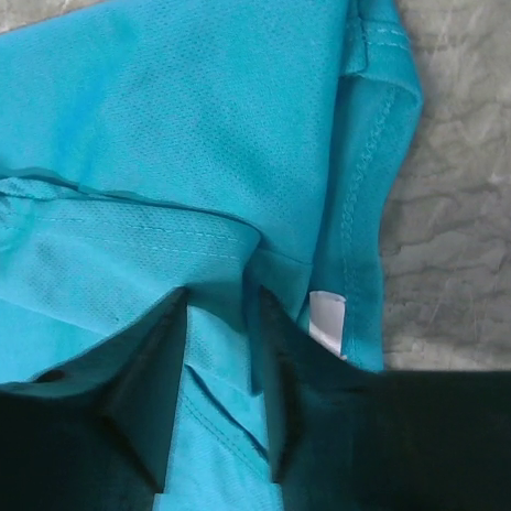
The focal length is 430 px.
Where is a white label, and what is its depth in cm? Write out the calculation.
Pixel: (327, 306)
Endpoints: (310, 325), (343, 325)
Size in pixels = 343 − 310 = 33 px
True size ≈ 1.2 cm
Depth = focal length × true size ÷ size in pixels = 430 × 1.2 ÷ 33 = 15.6 cm
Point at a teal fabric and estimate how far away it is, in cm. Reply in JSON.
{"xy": [202, 137], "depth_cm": 13.7}
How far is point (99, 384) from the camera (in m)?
0.068
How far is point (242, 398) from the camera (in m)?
0.186
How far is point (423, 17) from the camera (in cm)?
11.0
